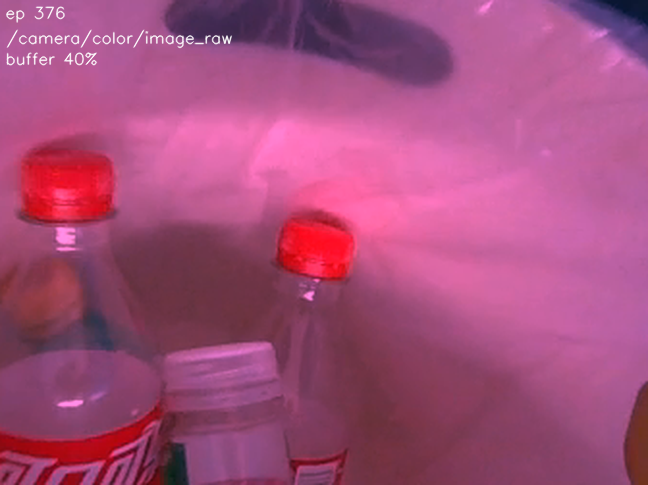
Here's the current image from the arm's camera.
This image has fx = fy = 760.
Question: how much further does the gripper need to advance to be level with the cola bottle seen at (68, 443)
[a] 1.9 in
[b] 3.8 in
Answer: b

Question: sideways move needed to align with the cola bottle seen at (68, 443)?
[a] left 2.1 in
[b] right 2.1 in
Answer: a

